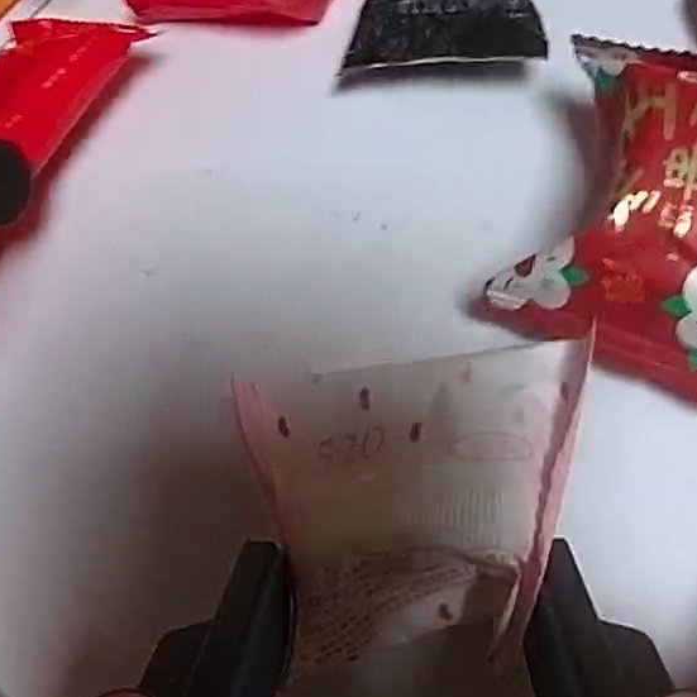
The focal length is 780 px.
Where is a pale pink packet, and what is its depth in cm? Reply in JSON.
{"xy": [415, 482], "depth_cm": 10.8}
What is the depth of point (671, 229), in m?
0.114
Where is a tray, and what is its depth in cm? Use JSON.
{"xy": [43, 499], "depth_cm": 14.9}
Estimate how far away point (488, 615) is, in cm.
11.3
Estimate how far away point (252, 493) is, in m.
0.141
